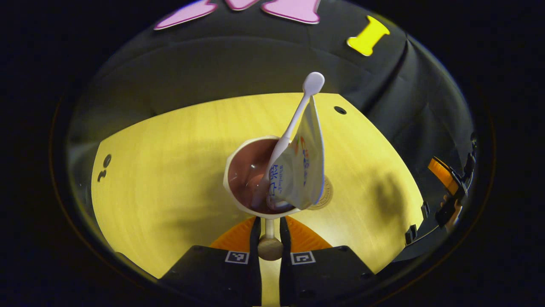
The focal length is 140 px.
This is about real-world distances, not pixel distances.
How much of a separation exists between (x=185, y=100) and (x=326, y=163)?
426mm

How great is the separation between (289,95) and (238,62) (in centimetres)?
23.5

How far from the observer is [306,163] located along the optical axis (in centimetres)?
7.1

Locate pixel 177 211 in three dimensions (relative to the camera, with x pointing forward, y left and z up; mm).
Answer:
(188, 173, -113)

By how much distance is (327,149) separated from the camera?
323mm

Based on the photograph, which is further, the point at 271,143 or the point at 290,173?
the point at 271,143

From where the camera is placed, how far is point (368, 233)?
0.20m

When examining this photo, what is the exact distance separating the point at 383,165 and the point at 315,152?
0.44 m

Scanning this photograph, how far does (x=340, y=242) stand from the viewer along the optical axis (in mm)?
192

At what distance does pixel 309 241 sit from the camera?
0.258 ft

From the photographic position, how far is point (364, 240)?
0.20 metres

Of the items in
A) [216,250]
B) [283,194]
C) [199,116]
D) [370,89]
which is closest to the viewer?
[216,250]

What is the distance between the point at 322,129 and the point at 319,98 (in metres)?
0.21

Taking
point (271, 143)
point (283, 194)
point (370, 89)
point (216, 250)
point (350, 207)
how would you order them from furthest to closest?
point (370, 89)
point (350, 207)
point (271, 143)
point (283, 194)
point (216, 250)

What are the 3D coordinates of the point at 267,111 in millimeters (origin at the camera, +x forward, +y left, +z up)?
(369, 13, 149)

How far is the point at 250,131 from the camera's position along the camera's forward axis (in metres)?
0.32

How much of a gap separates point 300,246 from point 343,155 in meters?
0.31

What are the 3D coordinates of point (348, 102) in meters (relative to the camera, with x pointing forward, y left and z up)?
(0.508, -0.348, 0.283)

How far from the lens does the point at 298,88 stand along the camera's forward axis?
43.3 centimetres

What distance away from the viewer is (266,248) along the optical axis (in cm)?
8.7

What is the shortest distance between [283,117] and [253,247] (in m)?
0.35

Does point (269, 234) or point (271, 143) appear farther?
point (271, 143)

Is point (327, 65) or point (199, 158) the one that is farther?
point (327, 65)
